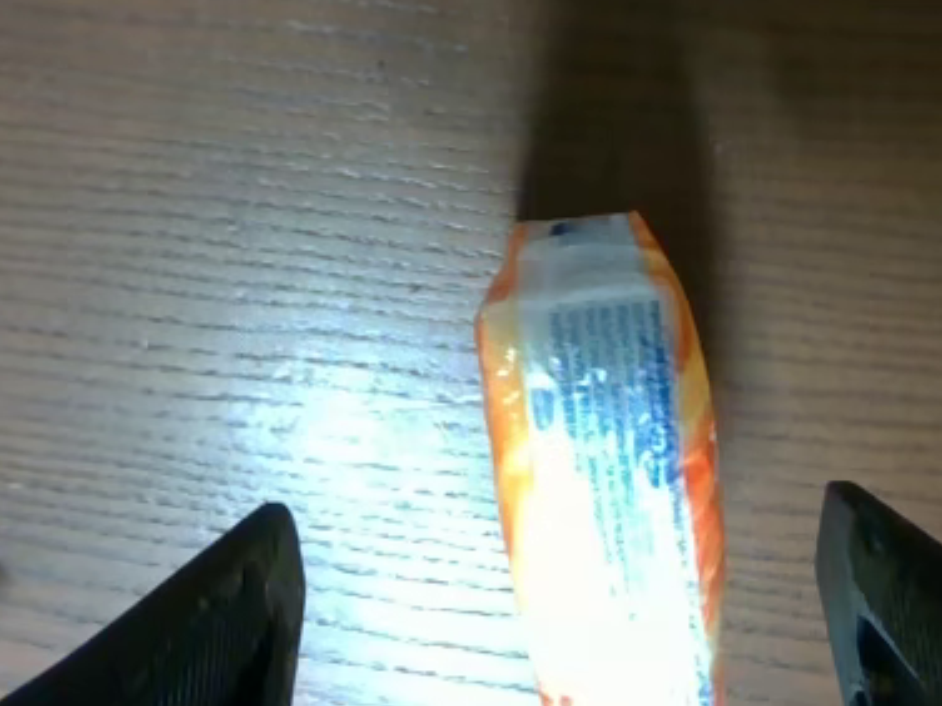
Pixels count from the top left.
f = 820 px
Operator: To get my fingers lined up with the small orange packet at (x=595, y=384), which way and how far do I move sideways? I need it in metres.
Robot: right: 0.007 m
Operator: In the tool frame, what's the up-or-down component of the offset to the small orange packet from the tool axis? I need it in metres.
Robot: up: 0.015 m
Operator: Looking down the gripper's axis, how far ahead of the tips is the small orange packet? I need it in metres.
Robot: about 0.015 m
